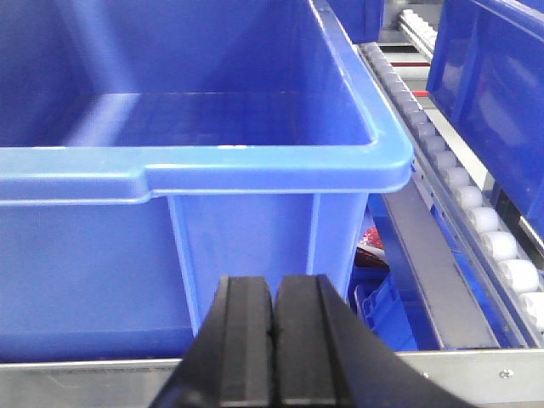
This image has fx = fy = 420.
Which one is less deep in the scene, the surface at column 85, row 332 or the blue crate at column 255, row 169? blue crate at column 255, row 169
Quick check: how far is the surface at column 167, row 61 from the blue crate at column 255, row 169 (m)? Just the number. 0.473
how far is it the surface at column 399, row 226 to the surface at column 477, row 366
Answer in m. Just the number. 0.140
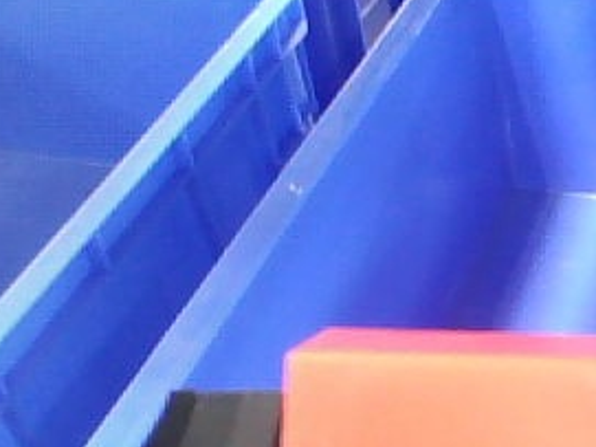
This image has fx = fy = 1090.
Which one is less deep in the scene, the surface at column 210, row 421 or the surface at column 18, row 1? surface at column 210, row 421
Quick check: how far is the surface at column 159, row 142 from the surface at column 18, row 1 (m)? Just the number. 0.250
how far is it the surface at column 553, row 243 to the surface at column 40, row 89
Answer in m. Just the number. 0.347
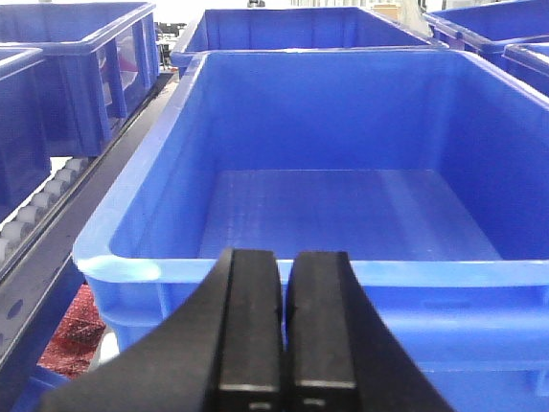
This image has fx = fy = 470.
Which one is less deep in the scene, the surface at column 203, row 141 or the empty blue bin at column 357, row 151? surface at column 203, row 141
Quick check: how far is the surface at column 512, row 137 from the empty blue bin at column 357, row 151 (m)? Just the number. 0.220
how far is it the surface at column 75, row 95 to the surface at column 205, row 228
Answer in m. Just the number. 0.308
